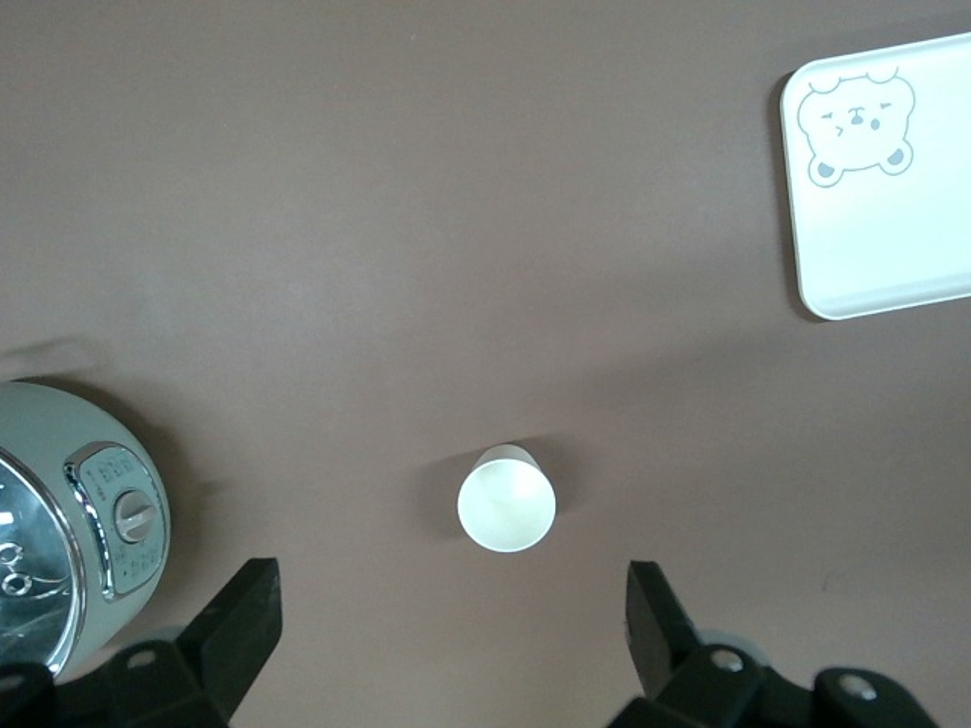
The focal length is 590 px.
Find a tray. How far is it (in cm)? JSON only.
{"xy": [882, 196], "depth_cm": 51.6}
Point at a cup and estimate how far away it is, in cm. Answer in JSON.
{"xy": [507, 502], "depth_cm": 46.8}
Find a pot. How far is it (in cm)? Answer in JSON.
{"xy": [76, 514], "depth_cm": 41.4}
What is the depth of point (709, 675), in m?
0.101
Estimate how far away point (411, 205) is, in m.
0.512
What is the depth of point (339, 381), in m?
0.531
